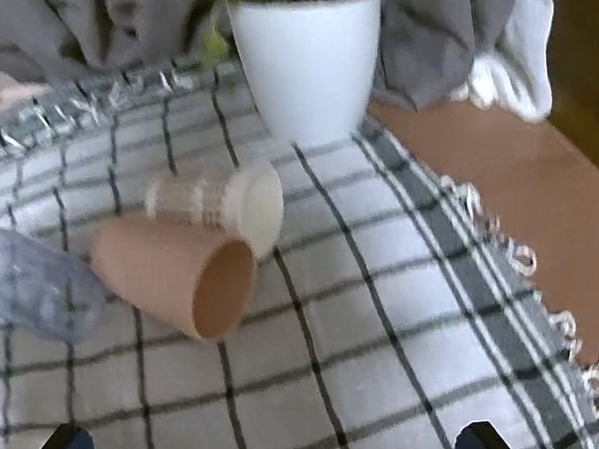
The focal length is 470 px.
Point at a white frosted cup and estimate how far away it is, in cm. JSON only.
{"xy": [243, 203], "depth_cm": 32.8}
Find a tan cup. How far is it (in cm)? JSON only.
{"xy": [187, 275], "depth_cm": 28.0}
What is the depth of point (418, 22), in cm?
42.5
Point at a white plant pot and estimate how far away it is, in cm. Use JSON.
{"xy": [306, 57], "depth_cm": 35.9}
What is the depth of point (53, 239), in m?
0.412
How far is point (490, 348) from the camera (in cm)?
29.8
